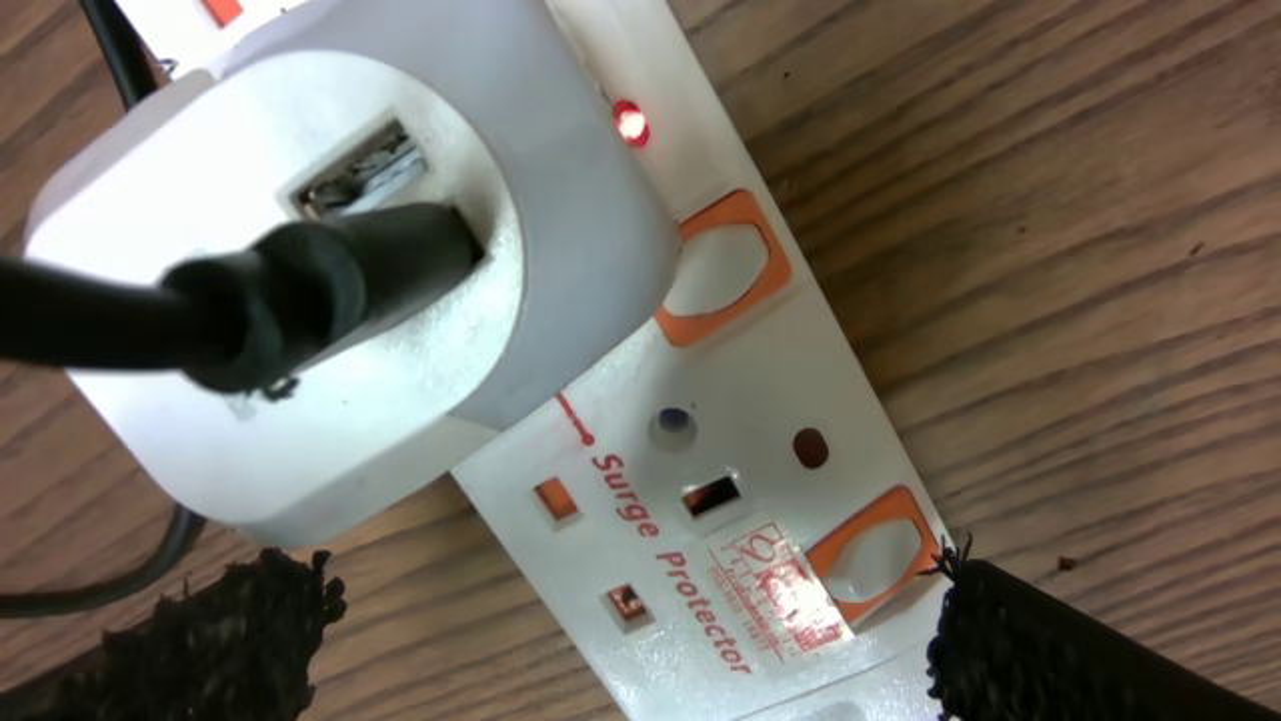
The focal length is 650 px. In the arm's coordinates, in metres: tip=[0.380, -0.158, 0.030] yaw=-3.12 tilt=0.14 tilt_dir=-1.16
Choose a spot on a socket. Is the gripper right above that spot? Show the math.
Socket: at (723, 499)
Spot straight below the gripper: (637, 551)
Error right in the image ≈ 0.014 m
Error up in the image ≈ 0.011 m
Image right, in the arm's axes = (cos(yaw), sin(yaw)) = (cos(-3.12), sin(-3.12)) = (-1.000, -0.022)
Image up, in the arm's axes = (-sin(yaw), cos(yaw)) = (0.022, -1.000)
Move = error right × image right + error up × image up = 0.014 × (-1.000, -0.022) + 0.011 × (0.022, -1.000) = (-0.014, -0.011) m
Target = tip + move = (0.380, -0.158) + (-0.014, -0.011) = (0.366, -0.169) m
Distance to move = √((-0.014)² + (-0.011)²) = 0.018 m
Lined up (within 0.02 m)? 0.018 < 0.02, so yes
